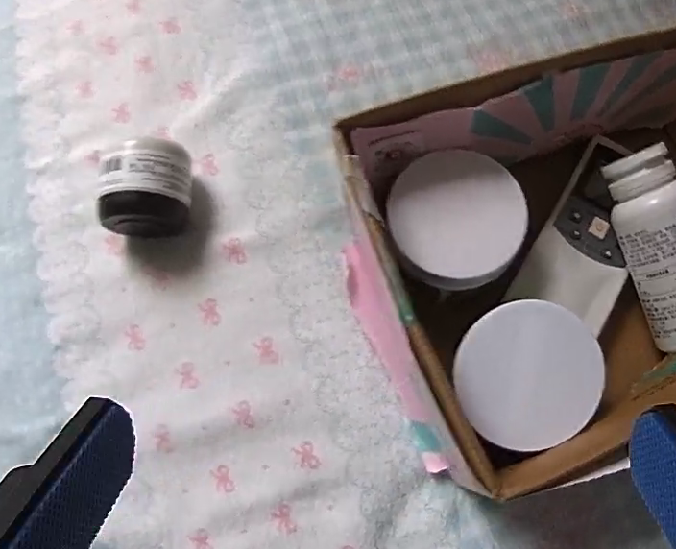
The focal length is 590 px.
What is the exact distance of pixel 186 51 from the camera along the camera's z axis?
386mm

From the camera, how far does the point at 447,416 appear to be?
0.707ft

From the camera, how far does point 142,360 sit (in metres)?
0.327

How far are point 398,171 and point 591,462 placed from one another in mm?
173

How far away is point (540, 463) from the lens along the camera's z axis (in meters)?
0.229

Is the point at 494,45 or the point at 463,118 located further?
the point at 494,45

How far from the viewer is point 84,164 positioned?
1.199 ft

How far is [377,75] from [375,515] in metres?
0.270

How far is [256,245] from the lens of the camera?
0.343 m

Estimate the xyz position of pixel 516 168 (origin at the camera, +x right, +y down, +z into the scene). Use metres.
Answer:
(0.108, -0.064, 0.344)

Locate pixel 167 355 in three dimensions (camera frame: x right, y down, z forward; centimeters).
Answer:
(-9.8, 4.7, 32.8)

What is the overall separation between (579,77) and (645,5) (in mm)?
191

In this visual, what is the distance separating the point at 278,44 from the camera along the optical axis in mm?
380

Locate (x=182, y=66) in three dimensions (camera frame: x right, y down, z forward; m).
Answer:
(-0.109, -0.142, 0.382)

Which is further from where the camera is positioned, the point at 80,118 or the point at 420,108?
the point at 80,118

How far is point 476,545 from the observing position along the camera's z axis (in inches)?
11.09

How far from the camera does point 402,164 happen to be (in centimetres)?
29.8

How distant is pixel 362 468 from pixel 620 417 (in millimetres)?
135

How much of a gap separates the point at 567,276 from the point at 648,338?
0.215 ft

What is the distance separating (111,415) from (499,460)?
20.5 cm

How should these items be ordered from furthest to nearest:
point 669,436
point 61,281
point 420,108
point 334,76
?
point 334,76, point 61,281, point 420,108, point 669,436

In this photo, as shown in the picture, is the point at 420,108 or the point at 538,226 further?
the point at 538,226

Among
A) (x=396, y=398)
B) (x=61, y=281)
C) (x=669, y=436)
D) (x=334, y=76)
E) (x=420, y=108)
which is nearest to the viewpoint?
(x=669, y=436)
